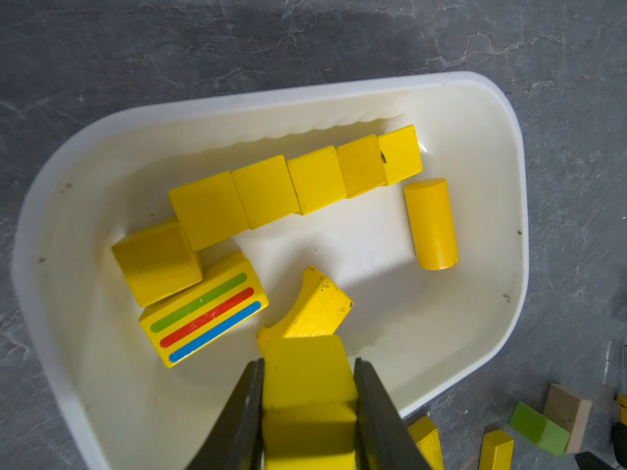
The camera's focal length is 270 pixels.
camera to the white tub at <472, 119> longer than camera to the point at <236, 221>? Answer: Yes.
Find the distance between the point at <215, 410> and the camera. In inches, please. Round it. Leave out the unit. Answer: 6
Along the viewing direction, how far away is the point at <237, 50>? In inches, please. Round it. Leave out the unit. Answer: 6
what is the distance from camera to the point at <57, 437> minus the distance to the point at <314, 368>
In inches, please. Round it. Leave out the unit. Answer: 2
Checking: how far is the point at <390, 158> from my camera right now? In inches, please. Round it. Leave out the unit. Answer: 7
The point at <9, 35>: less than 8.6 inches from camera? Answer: Yes.
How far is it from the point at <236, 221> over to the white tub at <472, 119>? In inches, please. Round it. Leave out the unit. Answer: 6
